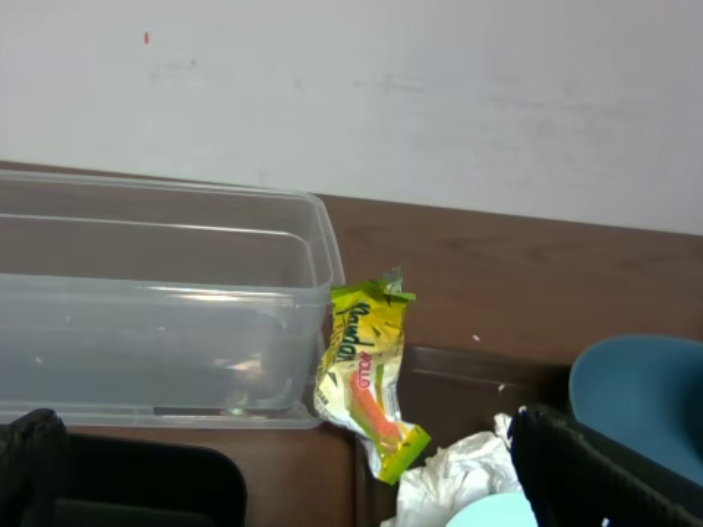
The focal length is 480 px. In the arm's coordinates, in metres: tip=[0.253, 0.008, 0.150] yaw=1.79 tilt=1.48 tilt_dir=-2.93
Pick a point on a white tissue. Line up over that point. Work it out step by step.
White tissue: at (469, 473)
Where the gripper would land: below the picture
Error right in the picture: about 0.108 m
Error up in the picture: about 0.086 m
Picture right, in the arm's axes = (cos(yaw), sin(yaw)) = (cos(1.79), sin(1.79)) = (-0.217, 0.976)
Picture up, in the arm's axes = (-sin(yaw), cos(yaw)) = (-0.976, -0.217)
Move = error right * picture right + error up * picture up = 0.108 * (-0.217, 0.976) + 0.086 * (-0.976, -0.217) = (-0.107, 0.087) m
Target = tip + move = (0.253, 0.008) + (-0.107, 0.087) = (0.146, 0.095) m
Length of the move = sqrt((-0.107)^2 + 0.087^2) = 0.138 m
Lined up before moving (within 0.02 m)? 0.138 >= 0.02, so no
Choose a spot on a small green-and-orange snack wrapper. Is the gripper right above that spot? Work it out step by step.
Small green-and-orange snack wrapper: at (359, 368)
Where the gripper would land: below the picture
Error right in the picture: about 0.053 m
Error up in the picture: about 0.133 m
Picture right, in the arm's axes = (cos(yaw), sin(yaw)) = (cos(1.79), sin(1.79)) = (-0.217, 0.976)
Picture up, in the arm's axes = (-sin(yaw), cos(yaw)) = (-0.976, -0.217)
Move = error right * picture right + error up * picture up = 0.053 * (-0.217, 0.976) + 0.133 * (-0.976, -0.217) = (-0.141, 0.023) m
Target = tip + move = (0.253, 0.008) + (-0.141, 0.023) = (0.112, 0.031) m
Length of the move = sqrt((-0.141)^2 + 0.023^2) = 0.143 m
Lined up (within 0.02 m)? 0.143 >= 0.02, so no
